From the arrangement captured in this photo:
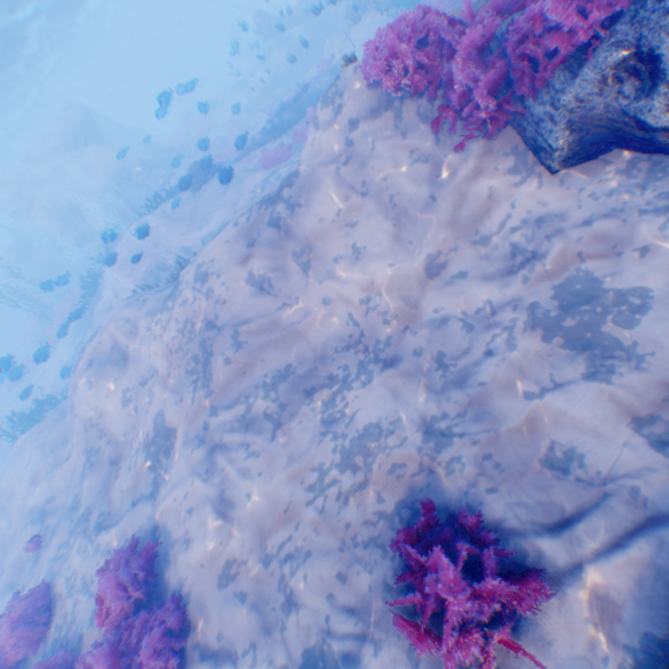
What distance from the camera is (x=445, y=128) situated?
662 centimetres

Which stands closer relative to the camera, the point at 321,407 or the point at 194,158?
the point at 321,407

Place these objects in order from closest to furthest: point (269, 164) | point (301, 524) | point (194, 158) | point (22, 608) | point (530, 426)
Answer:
point (530, 426)
point (301, 524)
point (22, 608)
point (269, 164)
point (194, 158)

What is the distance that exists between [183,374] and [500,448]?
5.98 metres

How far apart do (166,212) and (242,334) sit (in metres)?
13.6

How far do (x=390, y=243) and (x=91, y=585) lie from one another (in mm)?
8230

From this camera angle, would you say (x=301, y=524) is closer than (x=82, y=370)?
Yes

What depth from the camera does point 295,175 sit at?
25.5ft

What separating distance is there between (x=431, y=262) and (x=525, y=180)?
173cm

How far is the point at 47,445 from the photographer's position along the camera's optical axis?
13123mm

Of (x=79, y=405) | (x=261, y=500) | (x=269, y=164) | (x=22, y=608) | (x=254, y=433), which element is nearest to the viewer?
(x=261, y=500)

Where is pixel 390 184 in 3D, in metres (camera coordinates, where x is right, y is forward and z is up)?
(0.93, 6.89, 2.43)

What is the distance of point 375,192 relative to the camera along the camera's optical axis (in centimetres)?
699

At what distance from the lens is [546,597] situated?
361 cm

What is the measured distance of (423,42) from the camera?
7.13m

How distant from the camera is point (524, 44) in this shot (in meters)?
5.30

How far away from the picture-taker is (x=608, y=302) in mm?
4876

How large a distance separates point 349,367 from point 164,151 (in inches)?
1353

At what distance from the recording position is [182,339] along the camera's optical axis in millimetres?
8565

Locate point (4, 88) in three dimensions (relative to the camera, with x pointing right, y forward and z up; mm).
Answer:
(-24689, 33859, 18521)

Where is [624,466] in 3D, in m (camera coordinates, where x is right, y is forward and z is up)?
(2.82, 3.97, -1.28)

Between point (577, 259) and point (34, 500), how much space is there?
1435 centimetres

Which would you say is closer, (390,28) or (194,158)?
(390,28)
